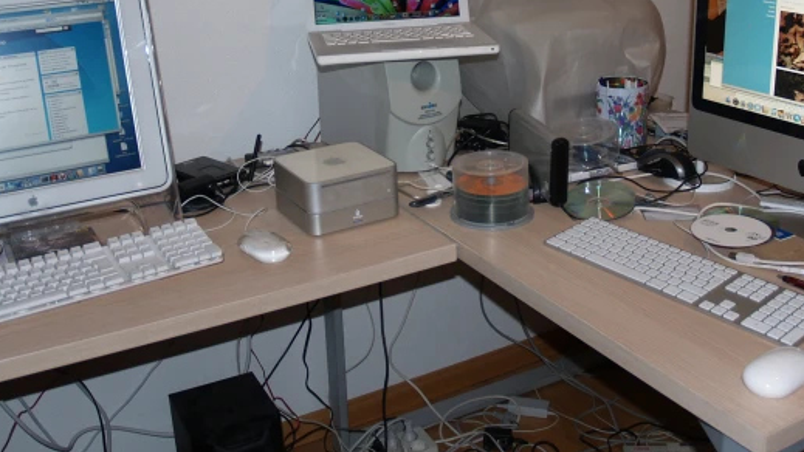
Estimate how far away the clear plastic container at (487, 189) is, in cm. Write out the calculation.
Edge pixels: (452, 191), (530, 192)
True span ~ 13.1 cm
Span in the image = sqrt((530 - 452)**2 + (192 - 191)**2) = 78 px
Focal length ~ 920 px
Distance = focal length * true span / span in the image = 920 * 13.1 / 78 = 154.5 cm
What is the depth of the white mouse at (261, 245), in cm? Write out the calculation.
Edge pixels: (242, 235), (287, 258)
True span ~ 7.9 cm
Span in the image = sqrt((287 - 242)**2 + (258 - 235)**2) = 51 px
Distance = focal length * true span / span in the image = 920 * 7.9 / 51 = 142.5 cm
